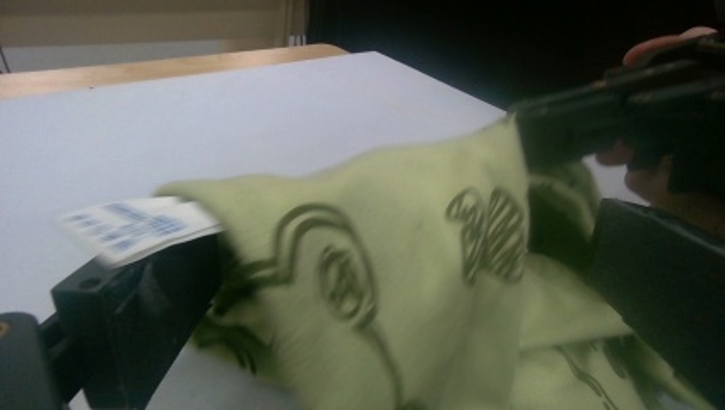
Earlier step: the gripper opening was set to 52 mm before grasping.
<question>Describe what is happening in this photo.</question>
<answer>Black gripper jaws are holding up a piece of printed fabric above a pale tabletop. The fabric has dark line drawings on it and a white tag at one side. Part of a person's hand shows at the right, and the background there is dark.</answer>
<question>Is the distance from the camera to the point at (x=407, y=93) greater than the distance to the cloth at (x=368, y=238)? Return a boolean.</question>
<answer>true</answer>
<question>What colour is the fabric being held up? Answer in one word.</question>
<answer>Green</answer>
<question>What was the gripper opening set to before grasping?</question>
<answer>52 mm</answer>
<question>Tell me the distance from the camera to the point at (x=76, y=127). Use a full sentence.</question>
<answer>The camera depth at the point at (x=76, y=127) is 276 mm.</answer>
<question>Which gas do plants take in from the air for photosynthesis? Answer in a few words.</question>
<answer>Carbon dioxide</answer>
